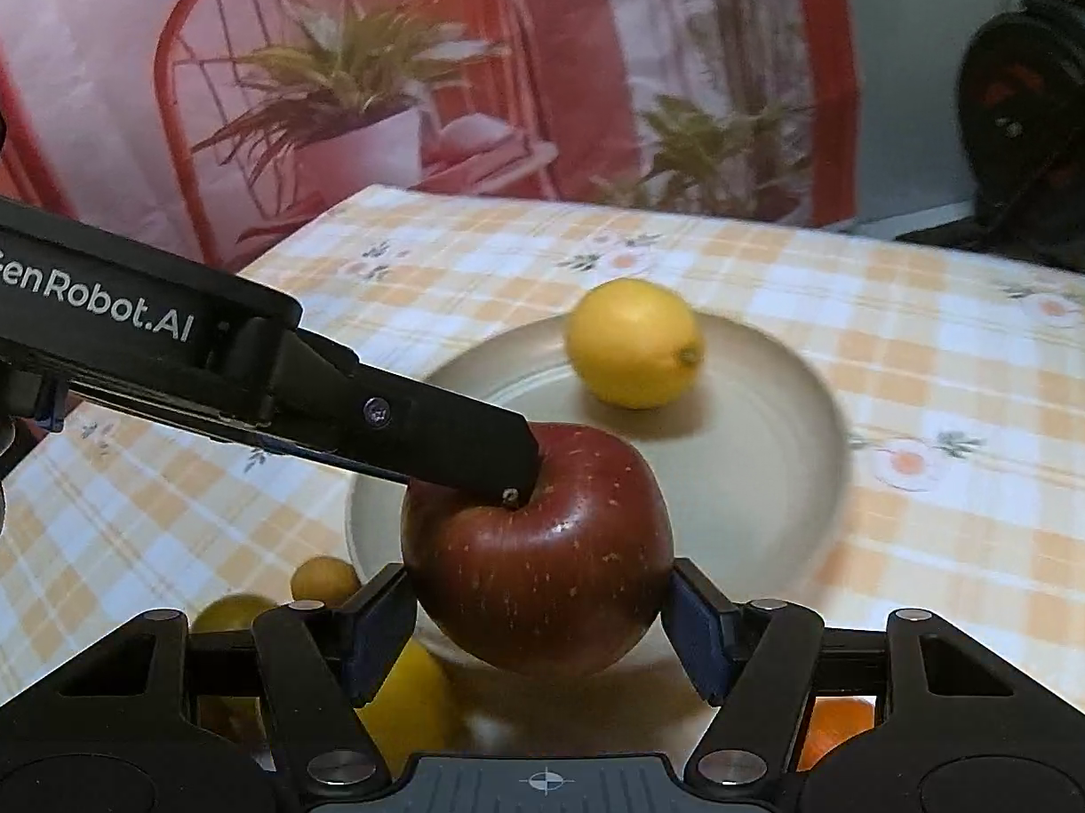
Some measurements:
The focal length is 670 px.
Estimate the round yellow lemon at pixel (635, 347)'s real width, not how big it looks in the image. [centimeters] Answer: My estimate is 5.5 centimeters.
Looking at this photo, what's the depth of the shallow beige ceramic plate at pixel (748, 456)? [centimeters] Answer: Depth: 25.8 centimeters.
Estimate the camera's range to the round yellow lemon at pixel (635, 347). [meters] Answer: It's roughly 0.263 meters from the lens.
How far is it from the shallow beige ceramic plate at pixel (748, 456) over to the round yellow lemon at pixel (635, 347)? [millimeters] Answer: Roughly 63 millimeters in a straight line.
